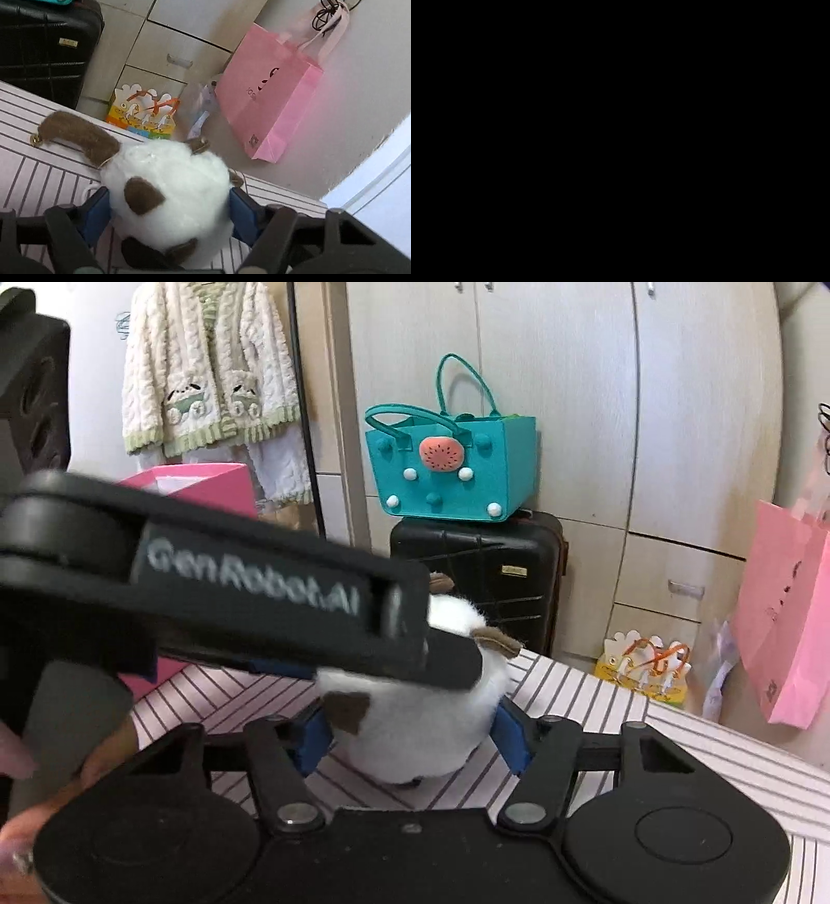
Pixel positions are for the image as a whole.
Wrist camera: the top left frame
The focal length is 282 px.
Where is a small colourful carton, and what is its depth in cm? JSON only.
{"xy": [143, 114], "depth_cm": 98.1}
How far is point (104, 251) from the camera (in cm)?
15.8
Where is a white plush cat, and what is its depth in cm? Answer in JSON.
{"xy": [169, 185], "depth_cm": 13.4}
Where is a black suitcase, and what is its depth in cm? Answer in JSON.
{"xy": [30, 45], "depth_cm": 62.2}
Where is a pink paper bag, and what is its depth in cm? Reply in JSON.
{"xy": [271, 99], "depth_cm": 62.2}
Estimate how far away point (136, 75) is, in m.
1.018
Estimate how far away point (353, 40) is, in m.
0.516
